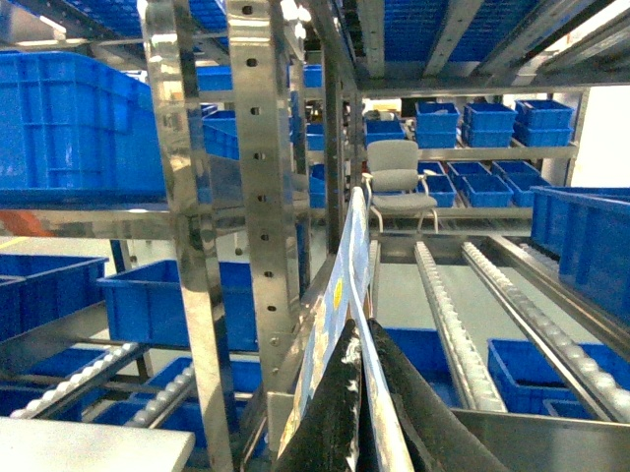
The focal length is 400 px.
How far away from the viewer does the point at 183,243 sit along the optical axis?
476mm

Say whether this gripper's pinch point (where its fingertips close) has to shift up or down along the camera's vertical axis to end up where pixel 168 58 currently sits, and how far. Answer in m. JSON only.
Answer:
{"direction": "up", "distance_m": 0.213}

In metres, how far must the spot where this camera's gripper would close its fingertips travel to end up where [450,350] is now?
0.546

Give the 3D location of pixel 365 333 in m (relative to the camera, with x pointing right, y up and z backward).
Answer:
(0.009, -0.020, -0.086)

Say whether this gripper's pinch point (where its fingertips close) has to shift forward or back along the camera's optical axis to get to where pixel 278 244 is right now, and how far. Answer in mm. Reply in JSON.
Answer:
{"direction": "forward", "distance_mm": 390}

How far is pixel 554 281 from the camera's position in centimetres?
79.6

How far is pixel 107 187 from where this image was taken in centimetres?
52.3

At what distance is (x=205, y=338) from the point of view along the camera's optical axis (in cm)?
52.9

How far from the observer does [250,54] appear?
41.6 cm

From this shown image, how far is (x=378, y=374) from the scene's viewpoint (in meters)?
0.078

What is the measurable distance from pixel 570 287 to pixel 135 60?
1.123 m

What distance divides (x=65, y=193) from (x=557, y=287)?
0.844m

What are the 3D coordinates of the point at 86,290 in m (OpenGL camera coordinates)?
(-0.811, -0.162, -1.345)

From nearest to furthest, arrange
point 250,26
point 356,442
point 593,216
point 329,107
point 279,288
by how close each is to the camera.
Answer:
point 356,442 → point 250,26 → point 279,288 → point 593,216 → point 329,107

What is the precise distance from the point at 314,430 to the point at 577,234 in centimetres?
80.8

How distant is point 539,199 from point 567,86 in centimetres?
31.0

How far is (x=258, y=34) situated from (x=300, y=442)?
430 millimetres

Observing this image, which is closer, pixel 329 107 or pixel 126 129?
pixel 126 129

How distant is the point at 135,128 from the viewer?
0.572m

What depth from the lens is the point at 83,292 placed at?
4.366 ft

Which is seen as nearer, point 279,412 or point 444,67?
point 279,412

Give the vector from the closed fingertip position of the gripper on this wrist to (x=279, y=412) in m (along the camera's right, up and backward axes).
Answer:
(-0.056, -0.154, -0.313)

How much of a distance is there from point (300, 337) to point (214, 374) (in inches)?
5.12

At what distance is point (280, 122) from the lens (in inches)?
17.59

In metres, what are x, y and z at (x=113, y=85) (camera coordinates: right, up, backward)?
(-0.276, 0.207, -0.518)

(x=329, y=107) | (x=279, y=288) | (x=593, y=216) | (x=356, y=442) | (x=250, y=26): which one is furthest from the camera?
(x=329, y=107)
